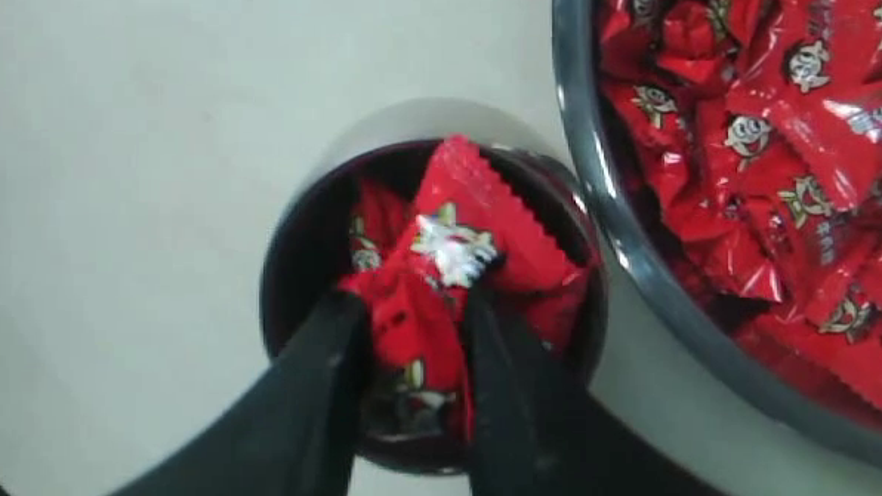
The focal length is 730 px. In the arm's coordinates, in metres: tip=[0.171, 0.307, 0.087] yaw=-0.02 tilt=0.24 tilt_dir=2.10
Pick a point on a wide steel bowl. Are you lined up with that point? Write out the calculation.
Wide steel bowl: at (579, 135)
Going straight down, the gripper lands at: (414, 342)
Gap right in the picture: about 0.031 m
Gap up in the picture: about 0.027 m
Picture right, in the arm's axes = (cos(yaw), sin(yaw)) = (cos(-0.02), sin(-0.02)) = (1.000, -0.020)
Picture up, in the arm's axes = (-sin(yaw), cos(yaw)) = (0.020, 1.000)
Move = gap right * picture right + gap up * picture up = 0.031 * (1.000, -0.020) + 0.027 * (0.020, 1.000) = (0.032, 0.026) m
Goal = tip + move = (0.171, 0.307) + (0.032, 0.026) = (0.203, 0.333) m
Distance to move = sqrt(0.032^2 + 0.026^2) = 0.041 m
Lined up (within 0.02 m)? 0.041 >= 0.02, so no
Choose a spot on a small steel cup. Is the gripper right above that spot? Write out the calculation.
Small steel cup: at (283, 267)
Going straight down, the gripper lands at: (414, 342)
Gap right in the picture: about -0.030 m
Gap up in the picture: about 0.003 m
Picture right, in the arm's axes = (cos(yaw), sin(yaw)) = (cos(-0.02), sin(-0.02)) = (1.000, -0.020)
Picture up, in the arm's axes = (-sin(yaw), cos(yaw)) = (0.020, 1.000)
Move = gap right * picture right + gap up * picture up = -0.030 * (1.000, -0.020) + 0.003 * (0.020, 1.000) = (-0.030, 0.004) m
Goal = tip + move = (0.171, 0.307) + (-0.030, 0.004) = (0.141, 0.311) m
Distance to move = sqrt((-0.030)^2 + 0.004^2) = 0.030 m
Lined up (within 0.02 m)? 0.030 >= 0.02, so no
